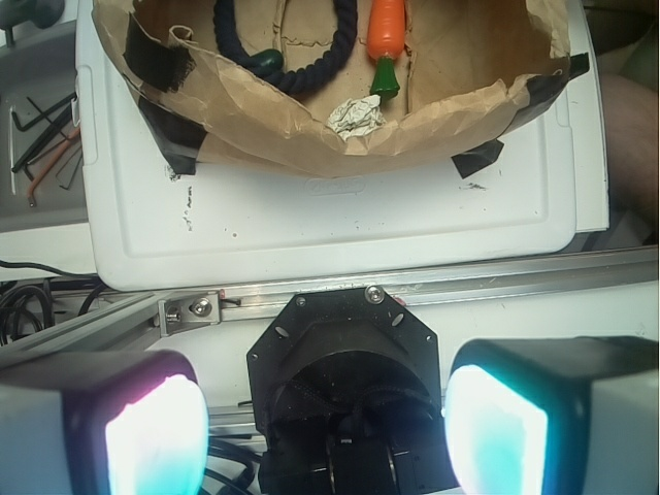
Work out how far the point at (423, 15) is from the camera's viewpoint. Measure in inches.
10.0
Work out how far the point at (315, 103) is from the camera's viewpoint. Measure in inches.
10.5
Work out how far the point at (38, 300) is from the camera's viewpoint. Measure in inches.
12.0
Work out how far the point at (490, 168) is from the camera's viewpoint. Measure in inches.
11.3
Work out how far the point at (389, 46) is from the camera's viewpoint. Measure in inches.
9.7
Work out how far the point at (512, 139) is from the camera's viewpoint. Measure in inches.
11.3
